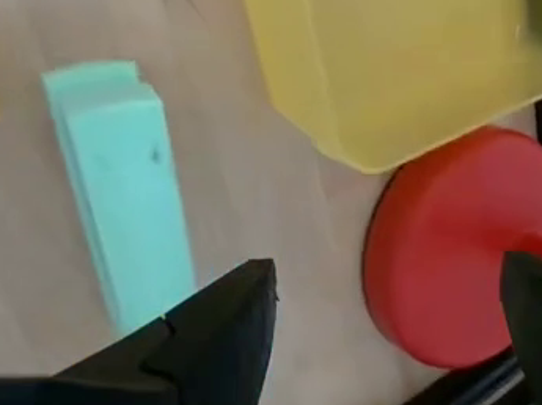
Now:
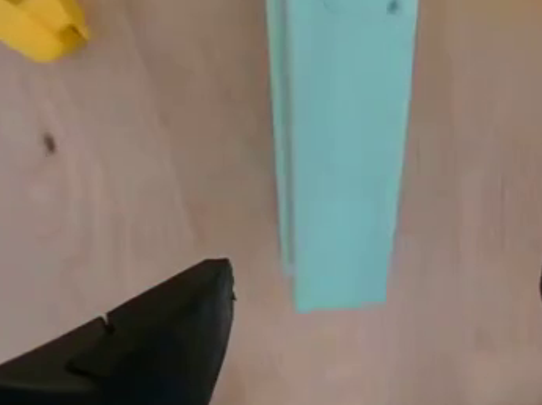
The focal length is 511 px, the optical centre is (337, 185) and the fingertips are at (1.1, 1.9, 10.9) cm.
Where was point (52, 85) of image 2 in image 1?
out of view
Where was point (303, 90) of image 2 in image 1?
[104, 224]
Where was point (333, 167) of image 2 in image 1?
[140, 268]
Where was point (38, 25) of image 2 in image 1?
out of view
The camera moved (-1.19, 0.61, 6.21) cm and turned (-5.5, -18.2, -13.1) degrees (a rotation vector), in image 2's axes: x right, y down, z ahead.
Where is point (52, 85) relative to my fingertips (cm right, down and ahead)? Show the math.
Same point in image 1: out of view, so can't triangulate
Depth ≈ 15.0 cm
Right of the camera = (x − centre x) × depth / focal length = (52 − 337) × 15.0 / 511 = -8.4 cm
Down from the camera = (y − centre y) × depth / focal length = (85 − 185) × 15.0 / 511 = -2.9 cm
From the fingertips = (right, down, depth) − fingertips = (-8.4, -2.9, 15.0) − (1.1, 1.9, 10.9) = (-9.5, -4.8, 4.1) cm
Between the fingers? no
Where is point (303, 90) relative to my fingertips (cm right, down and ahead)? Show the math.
Same point in image 1: (104, 224)
Lens distortion: small
With the camera's turn undone = (104, 224) rotated by (5.5, 18.2, 13.1) degrees = (282, 142)
Parallax in y = 142 − 90 = 52 px
Pixels from centre = 142 − 185 = -43 px
Depth = (focal length × move down − pixels from centre × move ahead) / parallax = (511 × 0.61 − (-43) × 6.21) / 52 = (311.71 − (-267.03)) / 52 = 578.74 / 52 = 11.1 cm
Right of the camera = (x − centre x) × depth / focal length = (303 − 337) × 11.1 / 511 = -0.7 cm
Down from the camera = (y − centre y) × depth / focal length = (90 − 185) × 11.1 / 511 = -2.1 cm
From the fingertips = (right, down, depth) − fingertips = (-0.7, -2.1, 11.1) − (1.1, 1.9, 10.9) = (-1.8, -4.0, 0.2) cm
Between the fingers? no
